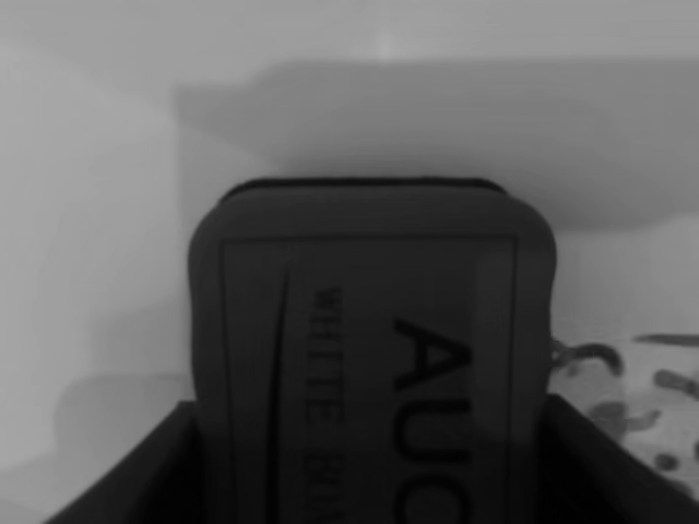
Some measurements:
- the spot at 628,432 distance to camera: 0.127 m
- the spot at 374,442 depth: 0.091 m
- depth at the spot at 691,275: 0.121 m
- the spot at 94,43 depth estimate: 0.110 m
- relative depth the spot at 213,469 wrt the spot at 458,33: -0.020 m
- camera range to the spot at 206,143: 0.114 m
